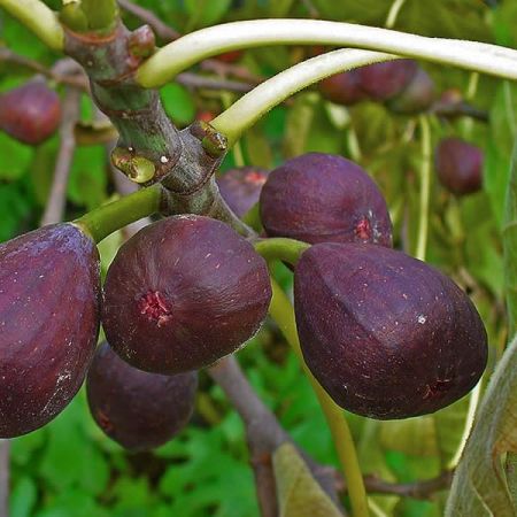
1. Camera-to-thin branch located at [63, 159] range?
635 mm
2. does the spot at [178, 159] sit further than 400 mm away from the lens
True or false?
false
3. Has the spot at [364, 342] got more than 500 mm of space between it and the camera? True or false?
false
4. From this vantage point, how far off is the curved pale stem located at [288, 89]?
353 mm
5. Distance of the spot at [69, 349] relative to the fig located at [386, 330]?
77 mm
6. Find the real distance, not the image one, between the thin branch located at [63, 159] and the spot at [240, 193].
201 mm
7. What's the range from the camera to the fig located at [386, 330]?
362 mm
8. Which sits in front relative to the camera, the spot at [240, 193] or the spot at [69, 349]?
the spot at [69, 349]
